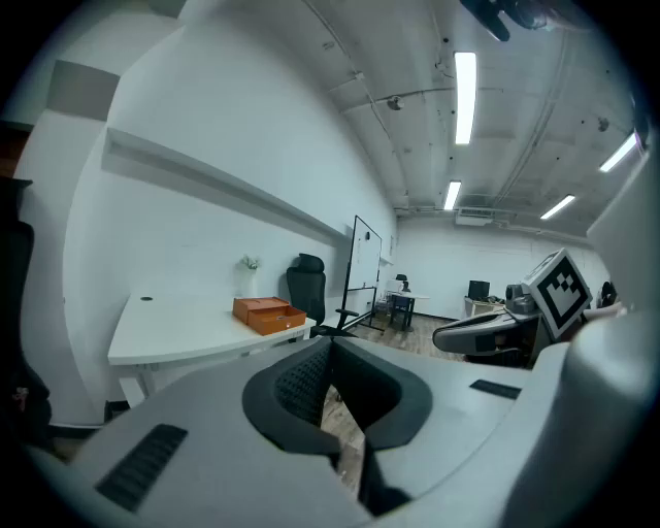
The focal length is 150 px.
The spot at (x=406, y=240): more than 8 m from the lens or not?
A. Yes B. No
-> B
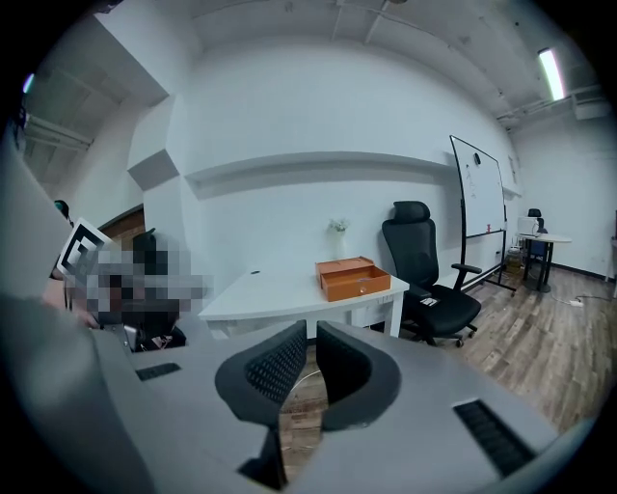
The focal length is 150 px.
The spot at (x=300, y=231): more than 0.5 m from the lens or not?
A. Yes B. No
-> A
